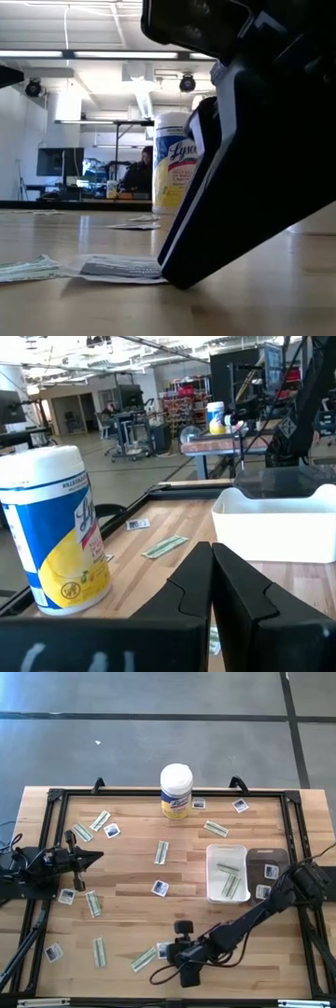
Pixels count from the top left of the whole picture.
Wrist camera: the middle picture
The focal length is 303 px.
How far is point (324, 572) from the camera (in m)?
0.412
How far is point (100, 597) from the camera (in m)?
0.415
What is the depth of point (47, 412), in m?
4.948
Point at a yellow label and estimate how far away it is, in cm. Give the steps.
Position in the image: (74, 569)
Edges: (38, 575), (104, 560)
Apparent size = √((104 - 38)² + (575 - 560)²) = 68 px
Actual size ≈ 8.4 cm
Distance = focal length × actual size / apparent size = 303 × 8.4 / 68 = 37.4 cm
